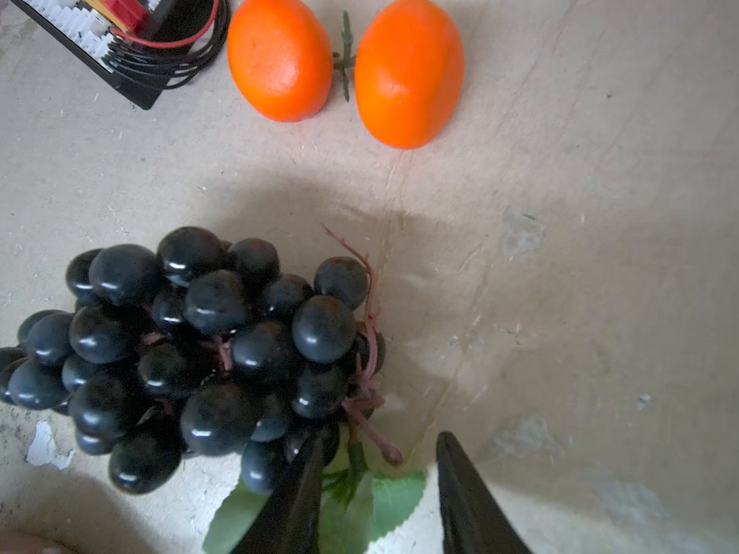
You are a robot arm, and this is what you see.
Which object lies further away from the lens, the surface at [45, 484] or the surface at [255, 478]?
surface at [45, 484]
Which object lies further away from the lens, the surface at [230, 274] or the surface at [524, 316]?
surface at [524, 316]
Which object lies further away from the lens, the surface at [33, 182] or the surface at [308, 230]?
surface at [33, 182]
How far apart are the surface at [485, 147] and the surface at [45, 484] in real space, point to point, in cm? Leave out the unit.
25.9
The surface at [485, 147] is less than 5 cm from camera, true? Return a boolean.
false
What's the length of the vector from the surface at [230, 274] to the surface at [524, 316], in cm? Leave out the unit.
10.3
